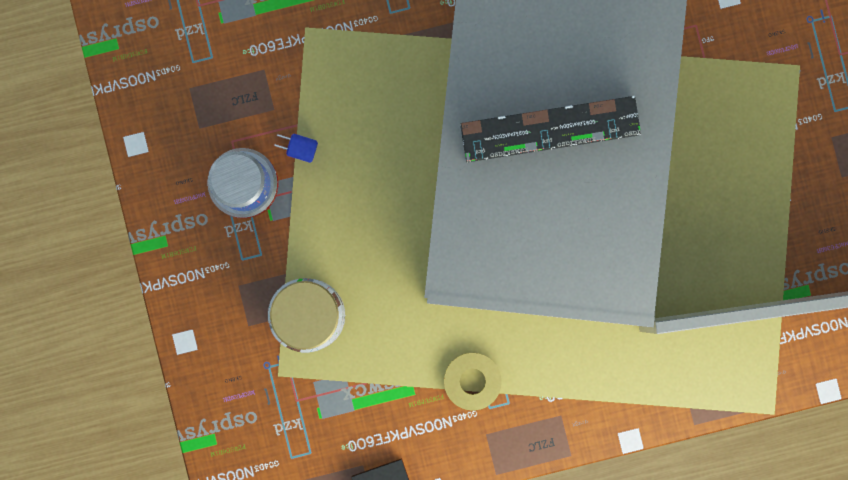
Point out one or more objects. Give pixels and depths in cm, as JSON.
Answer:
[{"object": "can", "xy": [239, 181], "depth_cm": 298.2}]

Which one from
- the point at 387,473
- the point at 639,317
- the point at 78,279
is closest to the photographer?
the point at 639,317

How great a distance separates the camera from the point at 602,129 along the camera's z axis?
286.1cm

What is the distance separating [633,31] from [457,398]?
0.518 metres

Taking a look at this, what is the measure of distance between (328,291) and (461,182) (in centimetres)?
22.2

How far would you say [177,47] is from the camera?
314.3 centimetres

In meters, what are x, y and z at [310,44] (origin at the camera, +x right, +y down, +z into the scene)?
(-0.140, -0.241, 3.142)

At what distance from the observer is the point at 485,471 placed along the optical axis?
313.0 centimetres

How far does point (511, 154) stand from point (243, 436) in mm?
531

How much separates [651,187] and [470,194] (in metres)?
0.206

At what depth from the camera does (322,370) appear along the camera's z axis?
3131mm

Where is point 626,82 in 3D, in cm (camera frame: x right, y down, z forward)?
(23.0, -17.9, 290.0)

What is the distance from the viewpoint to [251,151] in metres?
3.106

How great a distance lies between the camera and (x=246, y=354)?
313.4 cm

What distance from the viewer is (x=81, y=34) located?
3.144m

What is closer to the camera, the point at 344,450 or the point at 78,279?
the point at 344,450

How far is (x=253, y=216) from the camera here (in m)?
3.121

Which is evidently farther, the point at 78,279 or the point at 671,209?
the point at 78,279
